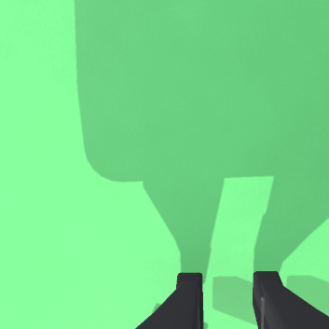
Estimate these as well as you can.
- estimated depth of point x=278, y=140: 127 mm
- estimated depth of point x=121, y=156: 134 mm
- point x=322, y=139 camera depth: 125 mm
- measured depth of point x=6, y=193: 142 mm
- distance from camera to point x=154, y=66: 125 mm
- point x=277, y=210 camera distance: 134 mm
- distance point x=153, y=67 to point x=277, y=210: 75 mm
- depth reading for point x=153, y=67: 125 mm
